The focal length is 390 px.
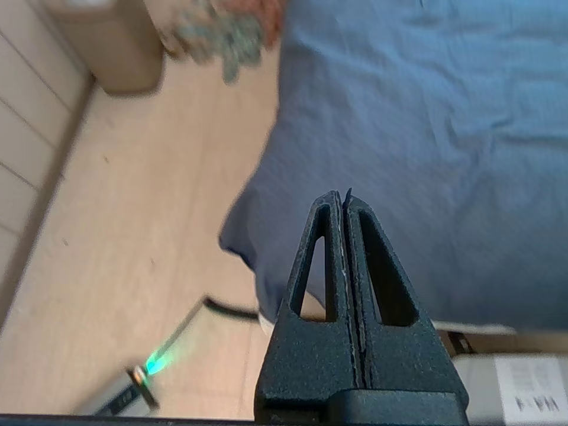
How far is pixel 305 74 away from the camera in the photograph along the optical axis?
17.70 inches

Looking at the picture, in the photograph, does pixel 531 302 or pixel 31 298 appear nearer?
pixel 531 302

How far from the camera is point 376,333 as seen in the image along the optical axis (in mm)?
78

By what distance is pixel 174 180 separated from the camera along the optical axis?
104.6 centimetres

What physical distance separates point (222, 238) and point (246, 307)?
1.244 ft

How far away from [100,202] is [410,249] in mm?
895

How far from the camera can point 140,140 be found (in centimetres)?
110.3

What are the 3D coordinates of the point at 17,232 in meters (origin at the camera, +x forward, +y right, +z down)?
(0.966, -0.648, 0.047)

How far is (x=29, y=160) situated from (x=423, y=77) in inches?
38.07

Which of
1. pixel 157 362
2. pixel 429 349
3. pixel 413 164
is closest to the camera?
pixel 429 349

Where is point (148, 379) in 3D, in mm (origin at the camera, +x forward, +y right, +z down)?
(856, -298, 368)

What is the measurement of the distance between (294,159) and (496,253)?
227mm

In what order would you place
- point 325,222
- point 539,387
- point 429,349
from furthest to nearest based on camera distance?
point 539,387
point 325,222
point 429,349

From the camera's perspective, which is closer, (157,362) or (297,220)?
(297,220)

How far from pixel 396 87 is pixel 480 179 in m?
0.129

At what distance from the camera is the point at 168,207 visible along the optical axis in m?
1.015

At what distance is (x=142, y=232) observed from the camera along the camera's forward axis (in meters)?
0.991

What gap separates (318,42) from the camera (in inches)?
17.89

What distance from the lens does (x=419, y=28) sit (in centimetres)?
43.7

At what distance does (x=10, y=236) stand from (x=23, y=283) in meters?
0.119

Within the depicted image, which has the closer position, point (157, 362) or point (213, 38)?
point (157, 362)

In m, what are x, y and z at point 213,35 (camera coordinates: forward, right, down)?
(1.195, -0.214, -0.547)

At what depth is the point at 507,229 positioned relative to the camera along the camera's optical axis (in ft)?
1.173
